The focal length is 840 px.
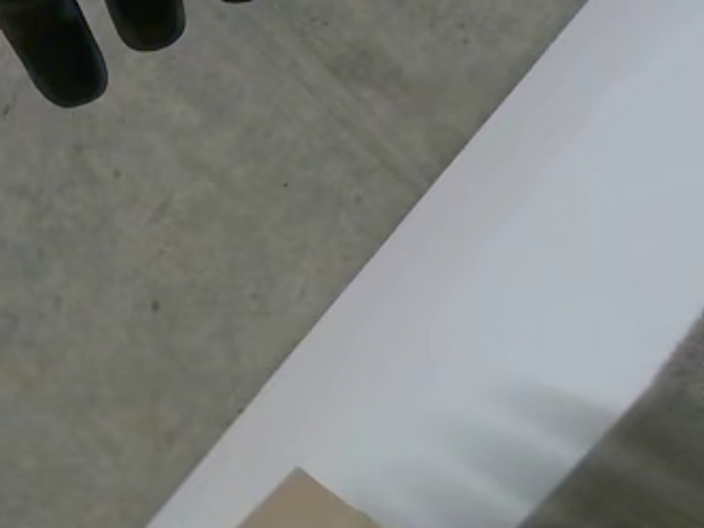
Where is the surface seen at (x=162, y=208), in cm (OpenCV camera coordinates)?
(-13.6, -3.9, 61.0)

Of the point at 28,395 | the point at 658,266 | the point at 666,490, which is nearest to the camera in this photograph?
the point at 666,490

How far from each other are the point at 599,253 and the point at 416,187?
30.8cm

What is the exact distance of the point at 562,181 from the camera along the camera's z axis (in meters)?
0.462

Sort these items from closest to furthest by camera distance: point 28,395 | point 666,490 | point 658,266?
1. point 666,490
2. point 658,266
3. point 28,395

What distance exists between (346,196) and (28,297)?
24.1 centimetres

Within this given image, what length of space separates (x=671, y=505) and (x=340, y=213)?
17.47 inches

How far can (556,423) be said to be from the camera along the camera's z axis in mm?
306

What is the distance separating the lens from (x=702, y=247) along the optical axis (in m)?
0.314

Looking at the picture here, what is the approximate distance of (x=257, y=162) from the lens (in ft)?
2.066

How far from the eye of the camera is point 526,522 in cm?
27.7

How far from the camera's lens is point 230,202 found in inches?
24.60

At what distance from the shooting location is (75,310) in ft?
1.952

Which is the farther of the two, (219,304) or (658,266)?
(219,304)

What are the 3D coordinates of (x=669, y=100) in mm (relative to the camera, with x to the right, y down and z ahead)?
(166, -86, 430)

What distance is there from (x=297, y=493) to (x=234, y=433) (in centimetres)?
25.9

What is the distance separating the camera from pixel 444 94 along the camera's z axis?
2.209 feet

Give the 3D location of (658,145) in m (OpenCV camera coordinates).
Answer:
(0.150, -0.058, 0.401)

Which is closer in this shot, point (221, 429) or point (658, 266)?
point (658, 266)

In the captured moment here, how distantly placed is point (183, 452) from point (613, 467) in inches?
16.62

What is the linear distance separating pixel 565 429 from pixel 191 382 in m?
0.379

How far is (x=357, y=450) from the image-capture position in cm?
42.1

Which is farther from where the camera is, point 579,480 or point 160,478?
point 160,478
